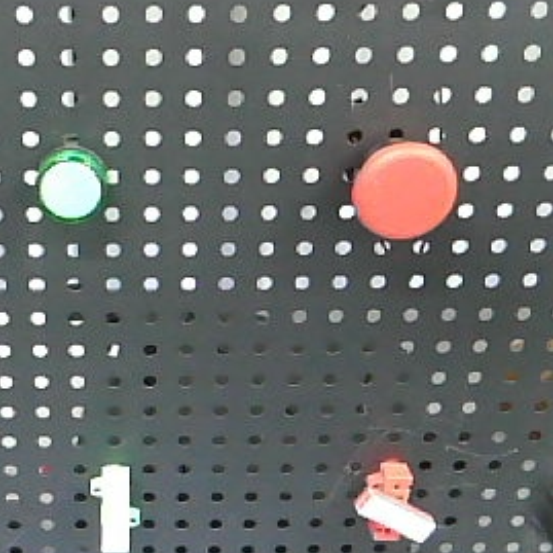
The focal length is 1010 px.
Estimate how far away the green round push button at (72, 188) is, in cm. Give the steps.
True span ~ 3.0 cm
Edge pixels: (35, 188), (109, 188)
Apparent span = 109 - 35 = 74 px
Depth = focal length * true span / apparent span = 1010 * 3.0 / 74 = 40.9 cm
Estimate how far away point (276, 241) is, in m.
0.411
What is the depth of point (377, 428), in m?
0.452
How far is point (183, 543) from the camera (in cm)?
48.1
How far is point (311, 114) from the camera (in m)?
0.389
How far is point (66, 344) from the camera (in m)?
0.434
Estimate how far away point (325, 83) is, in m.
0.384
